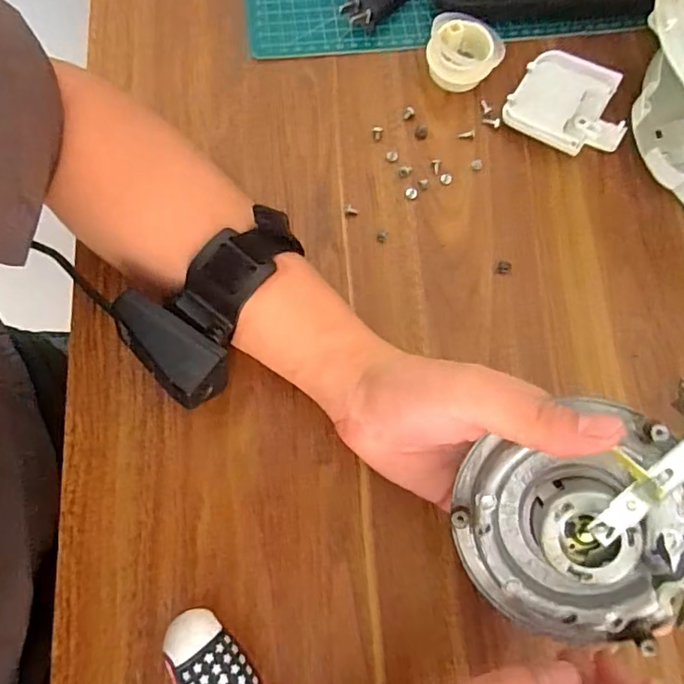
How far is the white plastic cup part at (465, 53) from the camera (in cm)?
38.5
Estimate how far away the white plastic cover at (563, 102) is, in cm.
38.1
